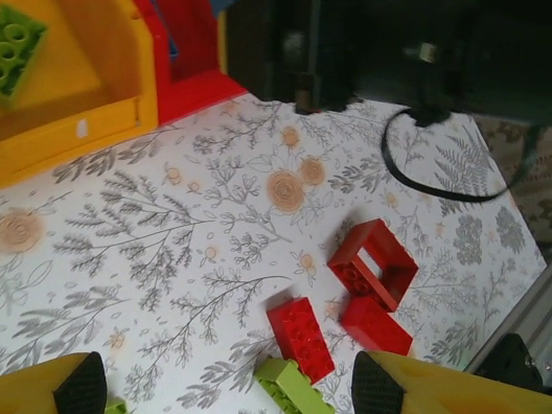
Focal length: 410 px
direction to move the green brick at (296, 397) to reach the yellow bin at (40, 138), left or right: left
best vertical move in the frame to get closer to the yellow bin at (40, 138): up
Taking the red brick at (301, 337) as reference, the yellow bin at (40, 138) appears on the left side in the photo.
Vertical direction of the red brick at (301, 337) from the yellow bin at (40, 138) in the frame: down
